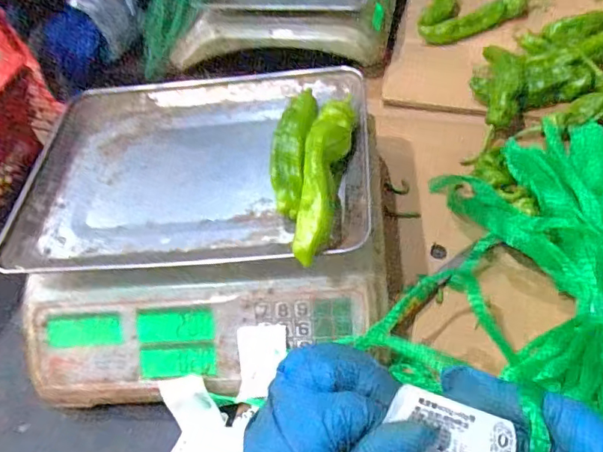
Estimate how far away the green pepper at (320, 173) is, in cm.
43.1
